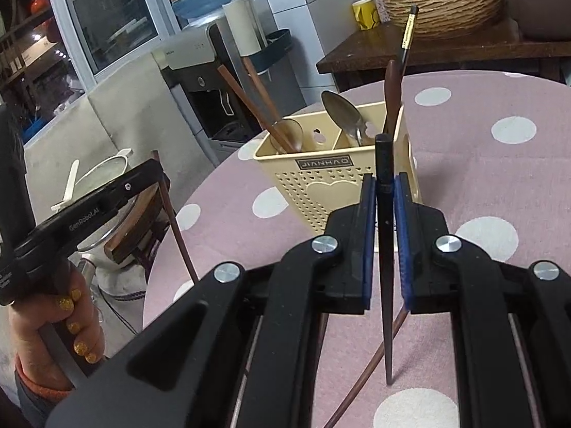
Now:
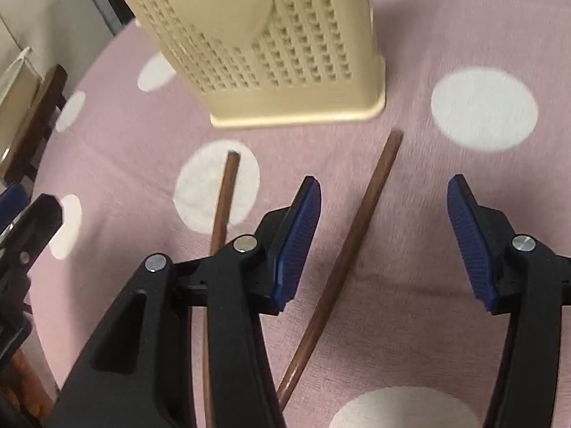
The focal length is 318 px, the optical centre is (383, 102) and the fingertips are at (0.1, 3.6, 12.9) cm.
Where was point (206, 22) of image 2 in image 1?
[325, 201]
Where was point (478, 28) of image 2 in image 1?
[493, 184]
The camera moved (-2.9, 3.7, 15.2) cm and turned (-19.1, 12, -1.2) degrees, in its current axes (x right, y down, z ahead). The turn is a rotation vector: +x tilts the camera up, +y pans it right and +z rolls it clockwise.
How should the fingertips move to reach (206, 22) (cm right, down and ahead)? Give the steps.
Match in image 1: (325, 201)
Lens distortion: too large to triangulate
Depth ≈ 14.1 cm
Right of the camera ≈ -9.1 cm
Down from the camera ≈ -4.1 cm
From the fingertips = (right, down, depth) - fingertips = (-9.1, -4.1, 14.1) - (0.1, 3.6, 12.9) = (-9.2, -7.7, 1.2) cm
Between the fingers? no
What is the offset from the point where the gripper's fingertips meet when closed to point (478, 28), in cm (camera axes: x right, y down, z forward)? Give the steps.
Match in image 1: (493, 184)
Lens distortion: small
Corrected for the turn = (493, 184) rotated by (19.1, -12, 1.2) degrees = (419, 76)
Disparity in x = 419 - 478 = -59 px
Pixels from centre = 419 - 383 = 36 px
Depth = (focal length · move right - pixels from centre · move ahead) / disparity = (318 · (-2.9) - 36 · 15.2) / (-59) = (-922.2 - 547.2) / (-59) = -1469.4 / (-59) = 24.9 cm
Right of the camera ≈ 7.8 cm
Down from the camera ≈ -6.1 cm
From the fingertips = (right, down, depth) - fingertips = (7.8, -6.1, 24.9) - (0.1, 3.6, 12.9) = (7.7, -9.7, 12.0) cm
Between the fingers? no
